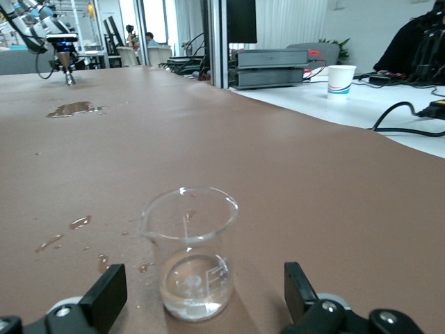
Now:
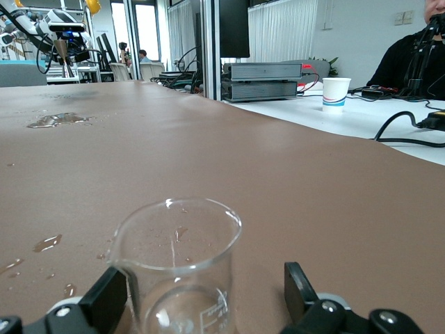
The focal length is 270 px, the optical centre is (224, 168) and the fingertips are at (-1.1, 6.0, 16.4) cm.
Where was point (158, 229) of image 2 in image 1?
[173, 212]
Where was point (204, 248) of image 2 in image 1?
[210, 227]
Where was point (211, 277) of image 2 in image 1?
[214, 249]
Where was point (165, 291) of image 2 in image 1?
[180, 259]
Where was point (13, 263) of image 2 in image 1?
[54, 238]
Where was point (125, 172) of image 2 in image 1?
[140, 161]
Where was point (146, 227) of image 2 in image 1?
[164, 209]
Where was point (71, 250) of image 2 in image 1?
[100, 228]
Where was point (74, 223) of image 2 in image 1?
[100, 206]
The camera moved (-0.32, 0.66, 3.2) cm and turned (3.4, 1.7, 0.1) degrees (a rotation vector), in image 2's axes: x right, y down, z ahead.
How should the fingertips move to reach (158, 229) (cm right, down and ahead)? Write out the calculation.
Same point in image 1: (173, 212)
Lens distortion: small
With the camera's turn undone = (173, 212) rotated by (-3.4, -1.7, -0.1) degrees = (164, 229)
Disparity in x = 164 - 158 = 6 px, too small to triangulate
Estimated depth ≈ 20.7 cm
Right of the camera = (x - centre x) × depth / focal length = (158 - 224) × 20.7 / 270 = -5.1 cm
Down from the camera = (y - centre y) × depth / focal length = (229 - 168) × 20.7 / 270 = 4.7 cm
From the fingertips = (right, down, depth) - fingertips = (-5.1, 4.7, 20.7) - (-1.1, 6.0, 16.4) = (-4.0, -1.3, 4.3) cm
Is that point where the fingertips would close? no
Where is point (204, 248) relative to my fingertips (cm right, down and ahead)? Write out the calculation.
Same point in image 1: (210, 227)
Lens distortion: small
With the camera's turn undone = (210, 227) rotated by (-3.4, -1.7, -0.1) degrees = (202, 244)
Disparity in y = 244 - 248 = -4 px, too small to triangulate
Estimated depth ≈ 18.7 cm
Right of the camera = (x - centre x) × depth / focal length = (204 - 224) × 18.7 / 270 = -1.4 cm
Down from the camera = (y - centre y) × depth / focal length = (248 - 168) × 18.7 / 270 = 5.5 cm
From the fingertips = (right, down, depth) - fingertips = (-1.4, 5.5, 18.7) - (-1.1, 6.0, 16.4) = (-0.3, -0.5, 2.3) cm
Is that point where the fingertips would close? no
